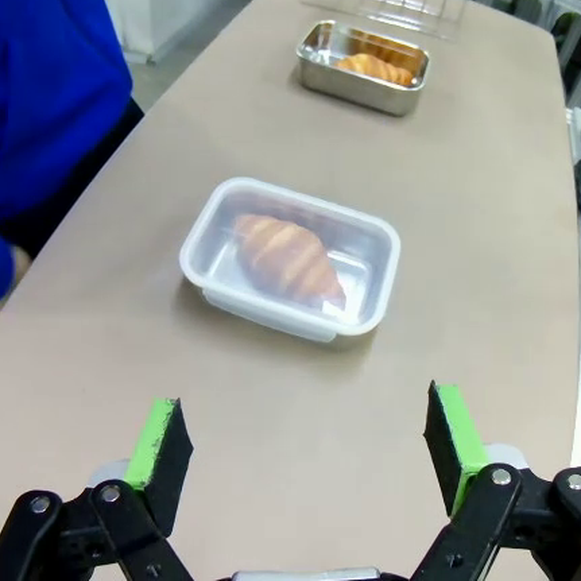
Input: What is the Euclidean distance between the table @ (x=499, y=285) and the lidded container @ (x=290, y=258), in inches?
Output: About 9.6 inches
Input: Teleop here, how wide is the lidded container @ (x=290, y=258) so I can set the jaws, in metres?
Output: About 0.133 metres
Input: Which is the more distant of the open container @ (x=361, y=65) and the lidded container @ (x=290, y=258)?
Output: The open container
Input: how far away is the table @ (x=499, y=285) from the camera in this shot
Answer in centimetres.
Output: About 52.4 centimetres
